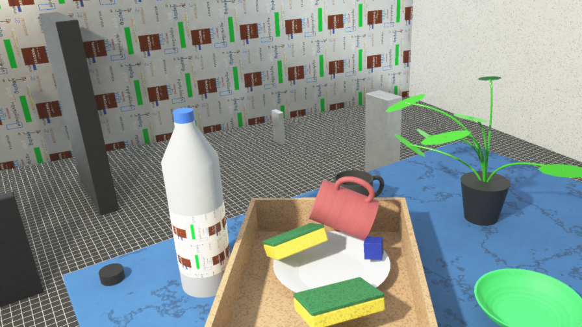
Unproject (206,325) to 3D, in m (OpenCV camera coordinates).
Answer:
(-0.112, 0.213, 0.645)

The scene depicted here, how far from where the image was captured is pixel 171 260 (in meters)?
0.92

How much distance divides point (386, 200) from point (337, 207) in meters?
0.14

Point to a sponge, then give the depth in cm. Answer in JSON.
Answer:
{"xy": [295, 241], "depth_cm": 83.1}

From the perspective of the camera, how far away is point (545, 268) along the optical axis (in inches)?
33.06

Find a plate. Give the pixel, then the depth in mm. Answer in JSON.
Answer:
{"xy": [330, 264], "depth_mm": 871}

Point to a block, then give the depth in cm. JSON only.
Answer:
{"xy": [373, 248], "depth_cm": 83.4}

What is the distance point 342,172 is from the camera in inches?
42.05

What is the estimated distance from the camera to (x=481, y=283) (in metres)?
0.76

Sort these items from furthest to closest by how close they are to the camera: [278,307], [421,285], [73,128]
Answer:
1. [73,128]
2. [278,307]
3. [421,285]

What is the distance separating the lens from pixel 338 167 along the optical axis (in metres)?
2.79

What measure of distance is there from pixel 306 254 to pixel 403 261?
0.571 feet

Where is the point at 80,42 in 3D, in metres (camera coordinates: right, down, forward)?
(-0.910, -0.523, 2.114)

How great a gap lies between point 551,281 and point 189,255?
568mm

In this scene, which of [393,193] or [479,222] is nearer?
[479,222]

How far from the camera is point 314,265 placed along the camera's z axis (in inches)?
34.32

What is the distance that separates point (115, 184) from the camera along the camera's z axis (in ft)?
8.99

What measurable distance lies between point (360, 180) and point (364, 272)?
0.522 feet

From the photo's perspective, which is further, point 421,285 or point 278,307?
point 278,307

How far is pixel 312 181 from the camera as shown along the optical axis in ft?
8.65
